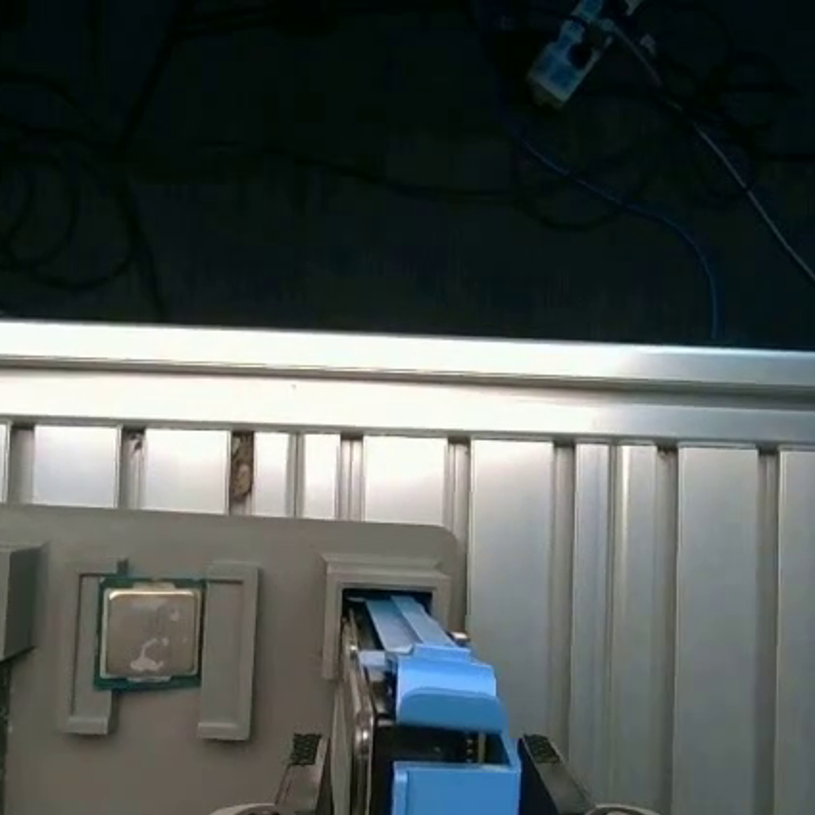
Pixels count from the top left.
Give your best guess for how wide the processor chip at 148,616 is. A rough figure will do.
0.03 meters
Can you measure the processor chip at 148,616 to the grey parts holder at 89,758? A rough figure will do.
0.06 meters
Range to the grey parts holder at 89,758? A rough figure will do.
0.26 meters
